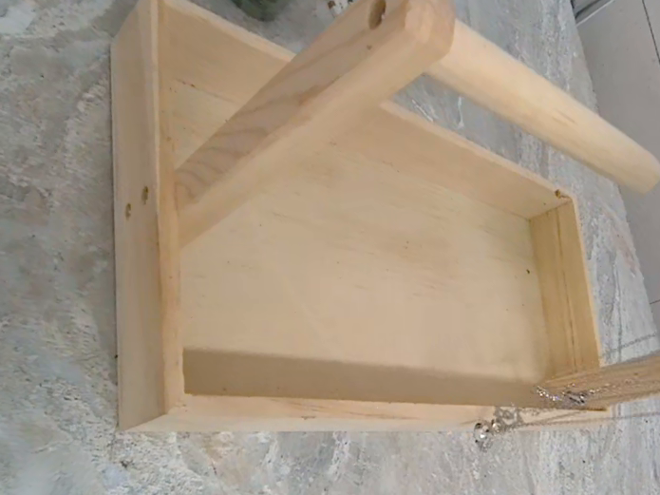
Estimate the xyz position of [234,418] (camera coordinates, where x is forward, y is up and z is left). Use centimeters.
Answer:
(22.4, -5.8, 3.3)

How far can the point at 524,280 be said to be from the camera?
1.396ft

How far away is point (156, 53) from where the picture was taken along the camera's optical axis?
249 mm

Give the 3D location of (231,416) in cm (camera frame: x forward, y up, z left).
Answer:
(21.8, -5.5, 3.3)

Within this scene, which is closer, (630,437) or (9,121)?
(9,121)

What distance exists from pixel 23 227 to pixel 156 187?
0.05 meters

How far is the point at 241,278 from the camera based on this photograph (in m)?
0.28

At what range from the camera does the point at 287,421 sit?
24.2 centimetres

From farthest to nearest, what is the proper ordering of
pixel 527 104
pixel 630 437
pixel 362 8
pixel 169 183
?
pixel 630 437 → pixel 169 183 → pixel 527 104 → pixel 362 8

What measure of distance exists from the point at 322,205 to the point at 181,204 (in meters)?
0.10

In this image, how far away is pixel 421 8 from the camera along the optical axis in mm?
160

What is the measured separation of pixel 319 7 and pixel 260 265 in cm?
15.7

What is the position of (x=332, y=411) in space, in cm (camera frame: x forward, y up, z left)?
(24.1, -6.0, -0.2)

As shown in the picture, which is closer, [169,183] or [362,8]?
[362,8]

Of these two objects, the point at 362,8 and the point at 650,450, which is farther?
the point at 650,450

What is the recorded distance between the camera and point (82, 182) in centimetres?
25.7

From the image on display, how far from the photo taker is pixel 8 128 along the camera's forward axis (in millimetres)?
247

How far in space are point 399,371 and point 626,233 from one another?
1.147 ft

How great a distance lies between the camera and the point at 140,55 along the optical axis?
0.26 m

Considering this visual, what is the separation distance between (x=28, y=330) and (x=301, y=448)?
4.49 inches

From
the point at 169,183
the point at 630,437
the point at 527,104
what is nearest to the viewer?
the point at 527,104

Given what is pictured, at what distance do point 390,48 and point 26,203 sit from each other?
0.481 ft

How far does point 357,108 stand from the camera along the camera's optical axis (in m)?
0.18
